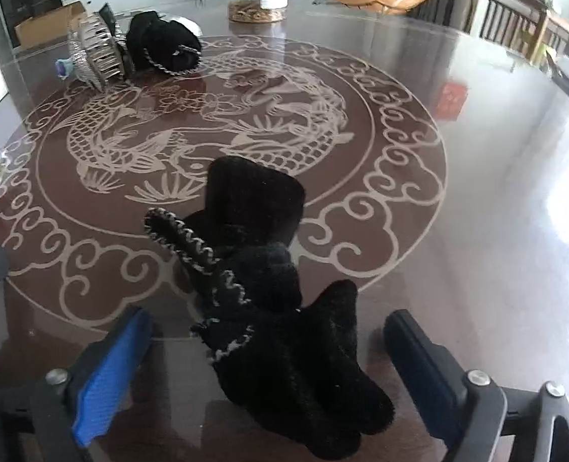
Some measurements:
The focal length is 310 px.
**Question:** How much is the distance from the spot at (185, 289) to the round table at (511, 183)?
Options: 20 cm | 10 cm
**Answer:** 20 cm

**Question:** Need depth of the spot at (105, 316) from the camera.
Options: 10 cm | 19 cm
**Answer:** 10 cm

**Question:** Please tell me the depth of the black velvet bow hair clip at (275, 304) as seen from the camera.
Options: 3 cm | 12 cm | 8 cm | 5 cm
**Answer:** 8 cm

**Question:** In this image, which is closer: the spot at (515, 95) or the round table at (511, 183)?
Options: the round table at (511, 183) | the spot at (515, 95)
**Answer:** the round table at (511, 183)

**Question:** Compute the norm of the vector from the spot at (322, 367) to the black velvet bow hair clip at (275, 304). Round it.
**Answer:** 2 cm.

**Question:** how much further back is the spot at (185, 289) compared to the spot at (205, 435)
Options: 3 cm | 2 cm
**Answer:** 3 cm

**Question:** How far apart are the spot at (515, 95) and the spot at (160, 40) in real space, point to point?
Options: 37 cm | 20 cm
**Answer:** 37 cm

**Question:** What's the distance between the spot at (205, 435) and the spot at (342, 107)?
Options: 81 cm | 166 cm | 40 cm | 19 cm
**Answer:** 19 cm

